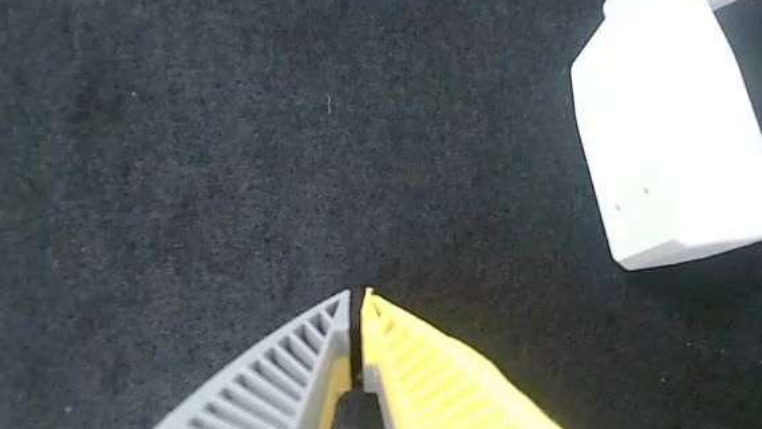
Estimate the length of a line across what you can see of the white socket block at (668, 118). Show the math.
Actual span ≈ 3.3 cm
Opposite edges: (583, 144), (747, 95)
Span in pixels = sqrt((747 - 583)^2 + (144 - 95)^2) = 171 px
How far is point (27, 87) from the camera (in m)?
0.139
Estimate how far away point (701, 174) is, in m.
0.104
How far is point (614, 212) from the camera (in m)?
0.125
